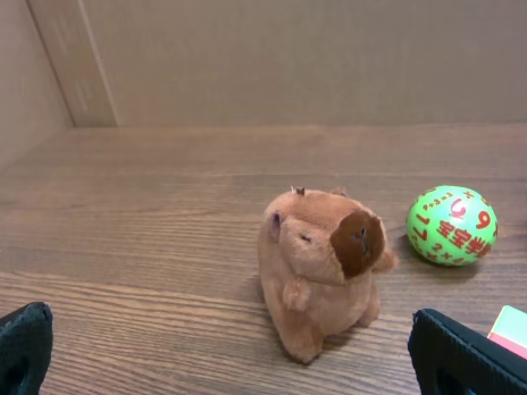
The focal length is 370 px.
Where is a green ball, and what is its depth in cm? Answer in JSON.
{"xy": [451, 218], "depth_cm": 27.8}
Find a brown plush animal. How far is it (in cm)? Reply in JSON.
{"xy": [325, 252], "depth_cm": 21.0}
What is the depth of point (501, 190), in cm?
39.2
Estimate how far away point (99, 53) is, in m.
0.623
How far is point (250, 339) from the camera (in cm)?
27.5
